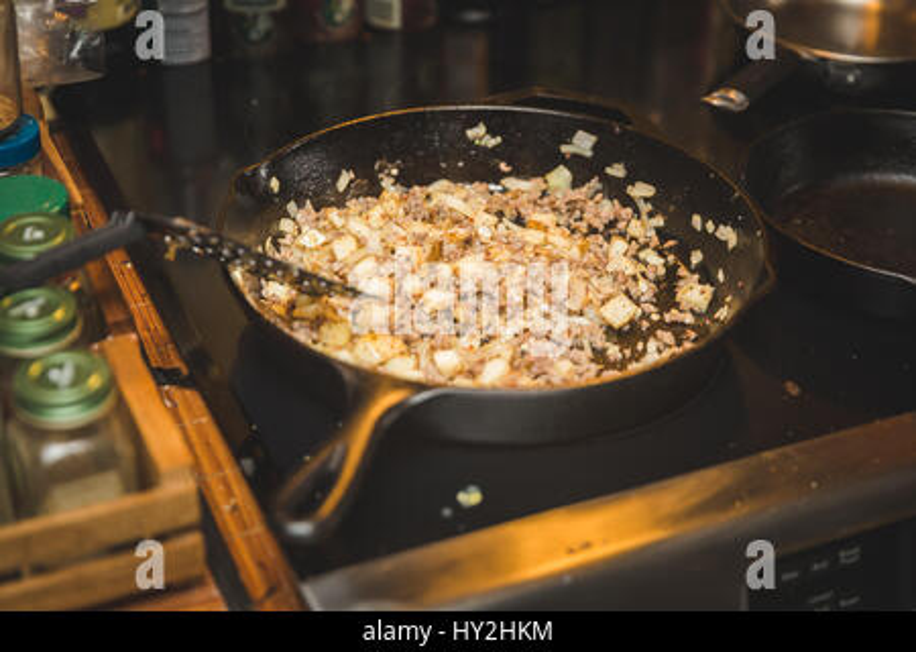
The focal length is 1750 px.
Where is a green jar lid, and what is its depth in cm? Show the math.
Position in the image: (64, 390)
Endpoints: (13, 398), (112, 384)
Span in pixels = √((112 - 13)² + (398 - 384)²) = 100 px
Actual span ≈ 4.6 cm
Depth = focal length · actual span / span in pixels = 1750 · 4.6 / 100 = 80.5 cm
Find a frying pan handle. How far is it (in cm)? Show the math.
Position in the image: (575, 104)
Endpoints: (485, 98), (654, 125)
Span in pixels = √((654 - 485)² + (125 - 98)²) = 171 px
Actual span ≈ 11.1 cm
Depth = focal length · actual span / span in pixels = 1750 · 11.1 / 171 = 113.6 cm
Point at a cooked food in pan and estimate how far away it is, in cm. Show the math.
Position in the image: (493, 284)
Endpoints: (261, 284), (713, 288)
Span in pixels = √((713 - 261)² + (288 - 284)²) = 452 px
Actual span ≈ 26.0 cm
Depth = focal length · actual span / span in pixels = 1750 · 26.0 / 452 = 100.7 cm
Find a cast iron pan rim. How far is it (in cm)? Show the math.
Position in the image: (456, 390)
Endpoints: (216, 223), (774, 276)
Span in pixels = √((774 - 216)² + (276 - 223)²) = 561 px
Actual span ≈ 29.5 cm
Depth = focal length · actual span / span in pixels = 1750 · 29.5 / 561 = 92.0 cm
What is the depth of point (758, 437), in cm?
92.1
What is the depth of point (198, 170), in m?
1.134
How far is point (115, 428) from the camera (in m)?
0.820
